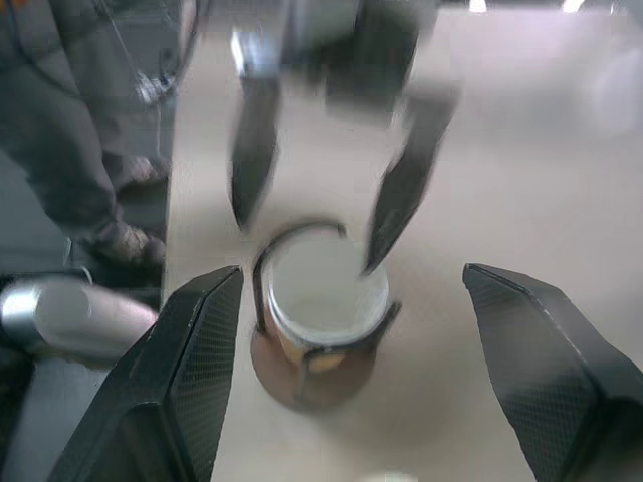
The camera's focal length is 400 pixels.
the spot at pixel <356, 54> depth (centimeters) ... 14.6
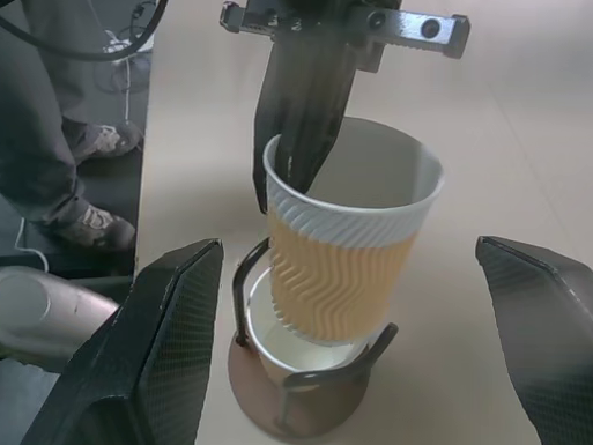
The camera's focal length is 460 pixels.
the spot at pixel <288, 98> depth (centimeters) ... 17.6
